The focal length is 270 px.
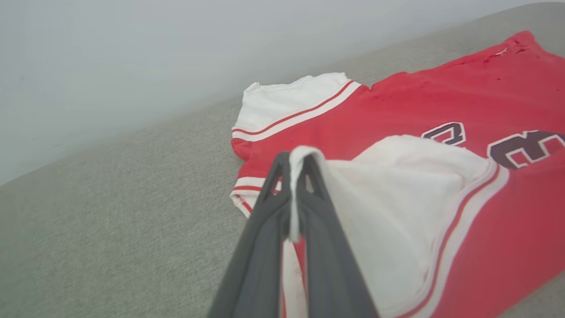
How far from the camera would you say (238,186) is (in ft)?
0.84

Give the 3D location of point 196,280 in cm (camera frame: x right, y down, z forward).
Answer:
(-6.5, 9.2, 21.4)

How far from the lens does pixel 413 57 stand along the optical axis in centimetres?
36.7

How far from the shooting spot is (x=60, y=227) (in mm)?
279

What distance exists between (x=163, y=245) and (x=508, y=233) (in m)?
0.28

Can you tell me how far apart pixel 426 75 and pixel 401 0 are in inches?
13.06

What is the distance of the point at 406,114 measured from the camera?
0.28 metres

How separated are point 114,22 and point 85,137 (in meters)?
0.26

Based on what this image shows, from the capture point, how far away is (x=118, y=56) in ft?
1.54

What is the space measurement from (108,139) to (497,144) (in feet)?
2.18

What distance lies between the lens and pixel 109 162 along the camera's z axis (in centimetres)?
33.9

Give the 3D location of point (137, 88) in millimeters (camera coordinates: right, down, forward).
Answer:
(-275, -136, 519)

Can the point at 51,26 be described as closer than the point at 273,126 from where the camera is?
No

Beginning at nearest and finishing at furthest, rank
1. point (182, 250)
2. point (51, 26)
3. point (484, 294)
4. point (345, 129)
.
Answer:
point (484, 294), point (182, 250), point (345, 129), point (51, 26)

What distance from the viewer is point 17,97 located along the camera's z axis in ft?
1.56

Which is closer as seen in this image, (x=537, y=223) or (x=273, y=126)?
(x=537, y=223)

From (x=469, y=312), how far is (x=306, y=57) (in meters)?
0.52

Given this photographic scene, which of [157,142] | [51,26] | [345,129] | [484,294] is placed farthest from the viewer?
[51,26]

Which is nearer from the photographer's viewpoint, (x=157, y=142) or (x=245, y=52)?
(x=157, y=142)

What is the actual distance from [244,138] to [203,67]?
0.29 m

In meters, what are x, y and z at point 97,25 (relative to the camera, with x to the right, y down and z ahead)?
(-0.296, -0.215, 0.429)

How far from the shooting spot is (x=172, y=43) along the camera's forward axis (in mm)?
478

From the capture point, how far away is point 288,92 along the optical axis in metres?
0.35
